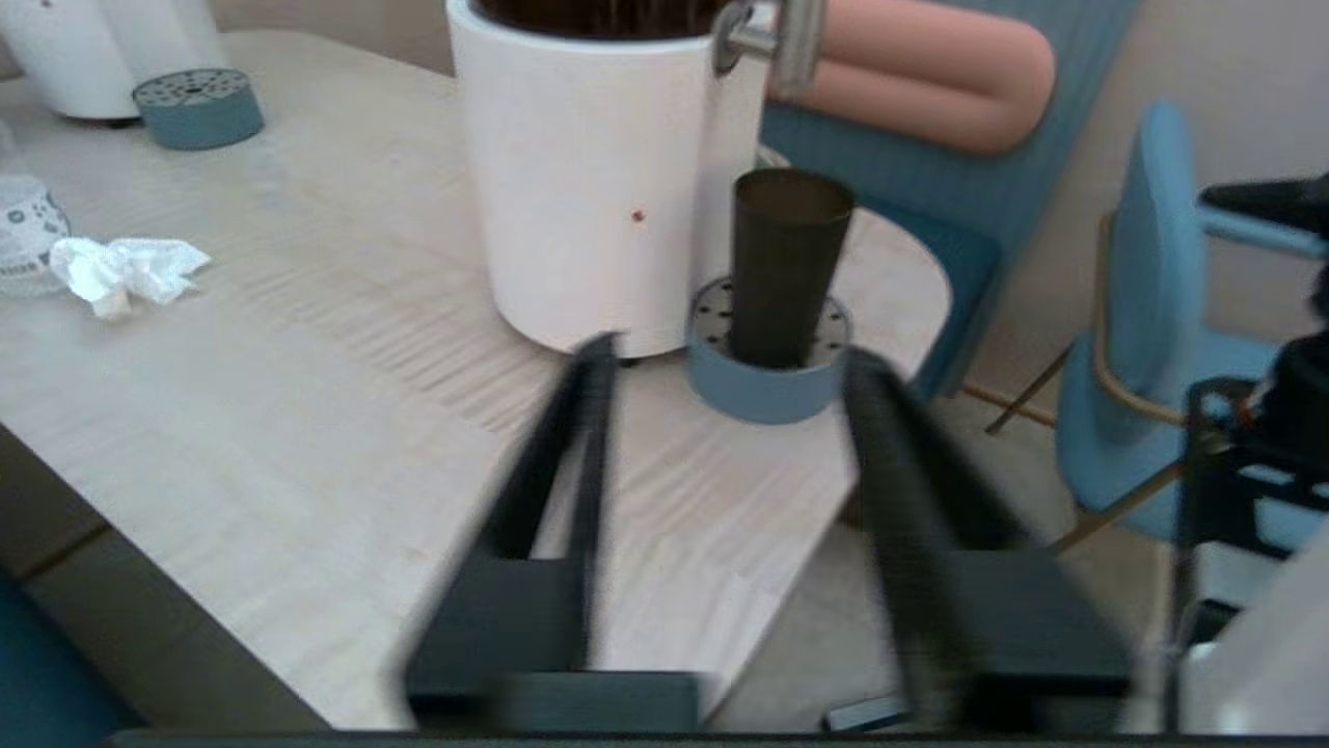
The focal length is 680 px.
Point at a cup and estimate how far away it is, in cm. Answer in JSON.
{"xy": [773, 237], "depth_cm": 41.8}
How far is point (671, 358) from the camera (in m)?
0.569
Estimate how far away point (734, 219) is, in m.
0.439
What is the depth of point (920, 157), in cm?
135.0
